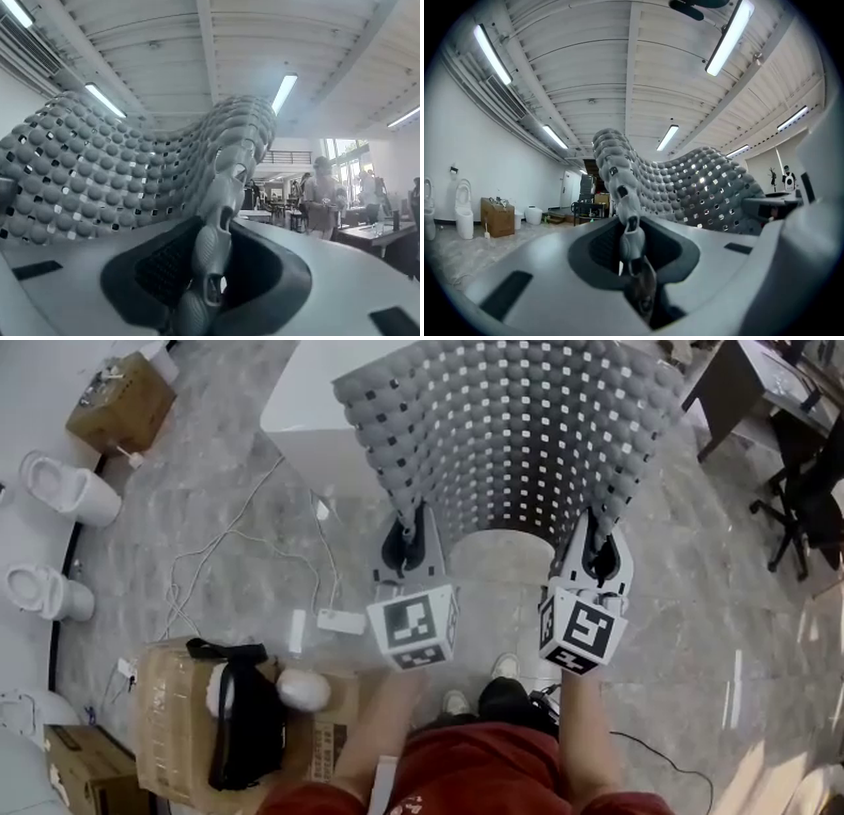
Input: What's the z-distance of pixel 202,75 from the camera?
Output: Roughly 1.7 metres from the viewpoint.
Input: How far apart, point to point, are pixel 99,25 and pixel 277,34?
Output: The distance is about 1.7 metres.
Input: Tell me the distance from the viewpoint to pixel 191,89.
Output: I'd estimate 2.0 metres.
Input: distance from pixel 191,89 to pixel 148,96?
Output: ~0.7 metres
Input: Pixel 76,54: less than 3 metres from camera?
Output: yes
Input: depth of pixel 277,34
Output: Roughly 1.0 metres from the viewpoint.
Input: Which one is more distant from the lens: pixel 133,89 or pixel 99,25?
Output: Pixel 133,89, I'd say.
